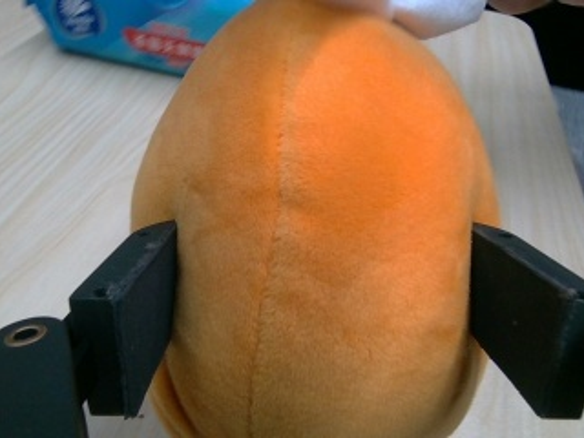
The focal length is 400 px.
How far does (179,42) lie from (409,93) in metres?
0.21

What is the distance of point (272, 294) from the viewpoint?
70 mm

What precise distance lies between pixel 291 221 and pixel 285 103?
0.074 ft

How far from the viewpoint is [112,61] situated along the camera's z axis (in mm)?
274

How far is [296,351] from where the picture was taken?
0.07 meters

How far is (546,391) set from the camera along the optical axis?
0.07m

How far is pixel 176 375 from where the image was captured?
0.08 meters

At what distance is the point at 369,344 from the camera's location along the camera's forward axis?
2.75 inches

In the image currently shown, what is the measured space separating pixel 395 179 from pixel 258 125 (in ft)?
0.09

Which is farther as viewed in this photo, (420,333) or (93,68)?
(93,68)

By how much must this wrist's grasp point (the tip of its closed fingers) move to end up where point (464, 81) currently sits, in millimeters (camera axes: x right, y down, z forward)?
(127, -114, 195)

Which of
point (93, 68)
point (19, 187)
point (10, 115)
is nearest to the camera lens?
point (19, 187)

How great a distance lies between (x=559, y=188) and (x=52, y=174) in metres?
0.29

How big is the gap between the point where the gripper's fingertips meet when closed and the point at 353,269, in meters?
0.04

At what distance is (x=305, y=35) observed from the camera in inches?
3.15

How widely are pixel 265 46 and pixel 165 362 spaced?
7.0cm

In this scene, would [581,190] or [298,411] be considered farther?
[581,190]

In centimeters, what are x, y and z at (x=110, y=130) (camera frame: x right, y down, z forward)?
(-10.7, -5.2, 23.0)

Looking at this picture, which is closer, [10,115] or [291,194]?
[291,194]

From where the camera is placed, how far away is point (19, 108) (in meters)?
0.23

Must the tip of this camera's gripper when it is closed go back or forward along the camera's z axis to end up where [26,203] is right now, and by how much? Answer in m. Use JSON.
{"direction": "forward", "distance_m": 0.076}

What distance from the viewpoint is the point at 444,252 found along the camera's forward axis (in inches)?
3.06

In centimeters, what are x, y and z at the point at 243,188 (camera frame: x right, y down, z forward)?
(-0.9, -0.6, 7.4)

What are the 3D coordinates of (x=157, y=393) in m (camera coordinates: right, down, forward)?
(-0.030, 0.038, 0.086)

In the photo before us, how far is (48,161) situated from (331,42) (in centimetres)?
19.0

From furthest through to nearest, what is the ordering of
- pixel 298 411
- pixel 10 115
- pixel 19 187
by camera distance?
1. pixel 10 115
2. pixel 19 187
3. pixel 298 411

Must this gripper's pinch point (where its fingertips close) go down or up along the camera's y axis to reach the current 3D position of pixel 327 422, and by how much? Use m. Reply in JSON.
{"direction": "down", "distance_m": 0.028}
